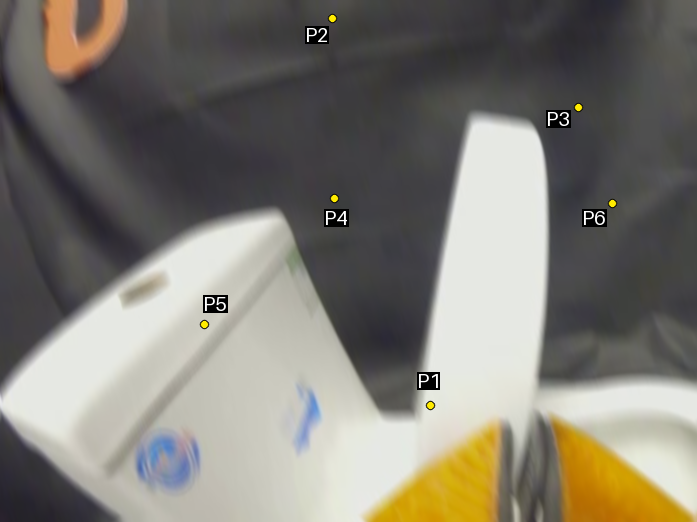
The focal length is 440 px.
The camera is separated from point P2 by 0.721 m.
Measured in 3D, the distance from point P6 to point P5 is 0.880 m.
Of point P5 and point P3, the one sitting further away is point P3.
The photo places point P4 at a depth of 0.921 m.
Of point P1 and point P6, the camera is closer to point P1.
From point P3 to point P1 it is 0.852 m.
